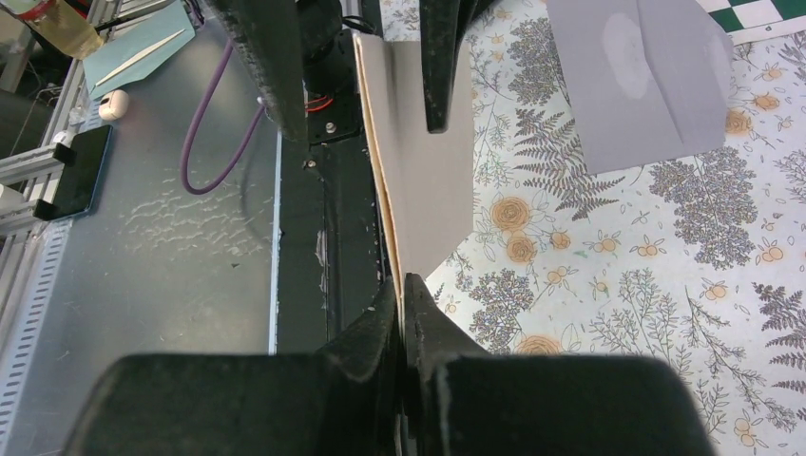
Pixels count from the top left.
The gap from the gripper tips to the grey-lavender envelope is around 41 centimeters.
